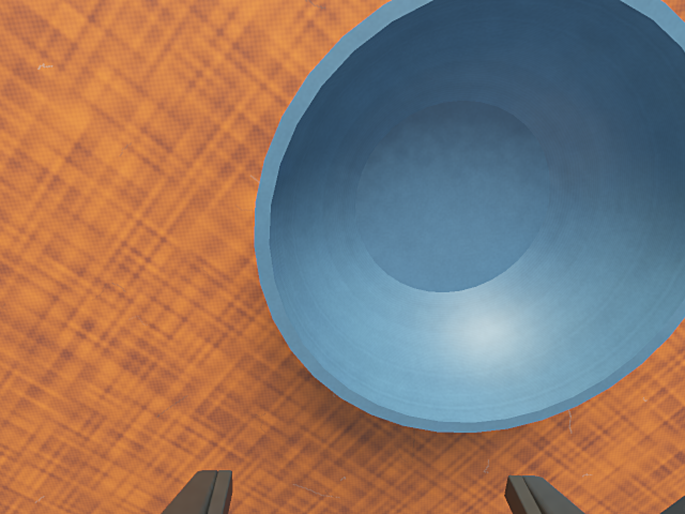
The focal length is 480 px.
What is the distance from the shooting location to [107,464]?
0.148 meters

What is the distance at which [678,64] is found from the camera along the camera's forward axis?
0.091m

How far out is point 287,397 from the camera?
14.5cm

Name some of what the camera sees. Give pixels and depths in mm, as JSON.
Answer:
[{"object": "bowl", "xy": [495, 205], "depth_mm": 125}]

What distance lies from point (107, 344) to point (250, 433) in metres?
0.051

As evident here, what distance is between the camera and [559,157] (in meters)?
0.120

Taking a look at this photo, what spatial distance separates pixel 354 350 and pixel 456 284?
0.117 feet

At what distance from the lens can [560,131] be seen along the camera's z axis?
11.7 centimetres

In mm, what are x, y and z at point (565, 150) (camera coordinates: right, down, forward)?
(54, -26, 119)

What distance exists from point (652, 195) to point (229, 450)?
13.6cm

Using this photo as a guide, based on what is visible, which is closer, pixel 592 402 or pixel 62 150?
pixel 62 150

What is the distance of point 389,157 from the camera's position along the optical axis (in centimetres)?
11.8

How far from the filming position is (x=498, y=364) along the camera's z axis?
12.4cm

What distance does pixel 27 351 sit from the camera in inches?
5.19

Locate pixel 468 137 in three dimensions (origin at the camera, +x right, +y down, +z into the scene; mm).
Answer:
(31, -29, 118)

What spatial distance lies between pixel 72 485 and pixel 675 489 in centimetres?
20.5
